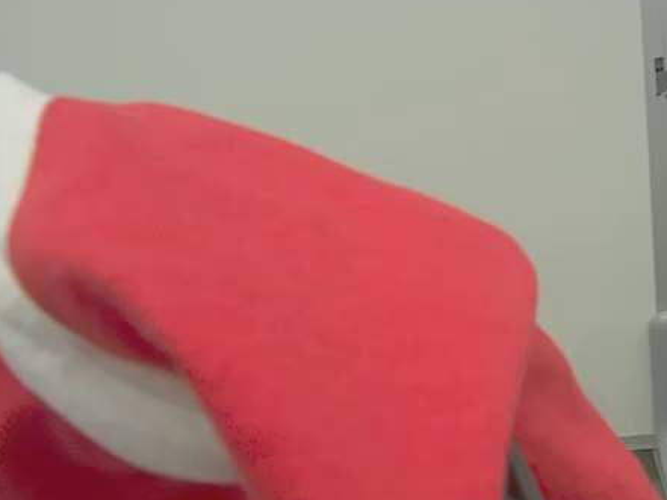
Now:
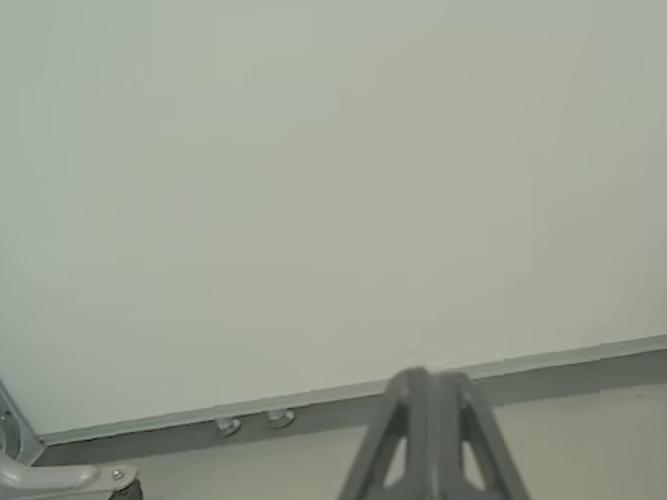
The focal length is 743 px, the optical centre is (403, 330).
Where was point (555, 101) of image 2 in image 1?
[532, 205]
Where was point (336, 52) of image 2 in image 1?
[324, 137]
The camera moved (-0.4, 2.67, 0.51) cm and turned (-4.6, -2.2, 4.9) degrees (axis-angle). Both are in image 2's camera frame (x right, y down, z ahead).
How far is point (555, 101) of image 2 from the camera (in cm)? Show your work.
Match in image 1: (532, 205)
Lens distortion: small
With the camera's turn undone = (532, 205) rotated by (4.6, 2.2, -4.9) degrees = (550, 129)
Disparity in y = 129 − 101 = 28 px
Pixels from centre = 129 − 330 = -201 px
Depth = (focal length × move down − pixels from centre × move ahead) / disparity = (743 × 2.67 − (-201) × 0.51) / 28 = (1983.81 − (-102.51)) / 28 = 2086.32 / 28 = 74.5 cm
